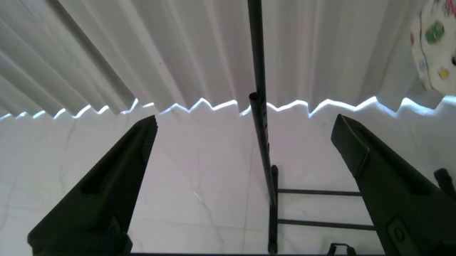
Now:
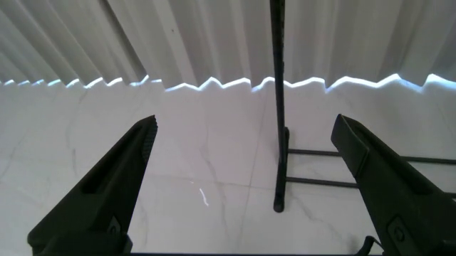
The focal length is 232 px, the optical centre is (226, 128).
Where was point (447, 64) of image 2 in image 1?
[422, 92]
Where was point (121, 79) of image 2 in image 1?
[109, 108]
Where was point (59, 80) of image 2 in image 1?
[44, 112]
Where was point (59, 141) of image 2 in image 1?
[55, 182]
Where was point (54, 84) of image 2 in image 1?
[40, 116]
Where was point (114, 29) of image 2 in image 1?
[97, 67]
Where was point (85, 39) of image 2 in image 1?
[67, 76]
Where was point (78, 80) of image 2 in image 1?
[65, 109]
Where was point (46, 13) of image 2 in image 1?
[23, 54]
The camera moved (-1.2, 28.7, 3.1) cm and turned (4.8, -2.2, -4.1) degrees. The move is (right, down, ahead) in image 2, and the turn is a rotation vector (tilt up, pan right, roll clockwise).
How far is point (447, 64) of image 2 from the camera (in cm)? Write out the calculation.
Same point in image 1: (422, 92)
Lens distortion: small
Corrected for the turn = (422, 92) rotated by (-4.8, 2.2, 4.1) degrees = (438, 126)
Parallax in y = 126 - 64 = 62 px
Pixels from centre = 126 - 128 = -2 px
Depth = (focal length * move down - pixels from centre * move ahead) / parallax = (232 * 28.7 - (-2) * 3.1) / 62 = (6658.4 - (-6.2)) / 62 = 6664.6 / 62 = 107.5 cm
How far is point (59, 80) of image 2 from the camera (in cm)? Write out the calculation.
Same point in image 1: (44, 112)
Lens distortion: small
Corrected for the turn = (44, 112) rotated by (-4.8, 2.2, 4.1) degrees = (60, 119)
Parallax in y = 119 - 80 = 39 px
Pixels from centre = 119 - 128 = -9 px
Depth = (focal length * move down - pixels from centre * move ahead) / parallax = (232 * 28.7 - (-9) * 3.1) / 39 = (6658.4 - (-27.9)) / 39 = 6686.3 / 39 = 171.4 cm
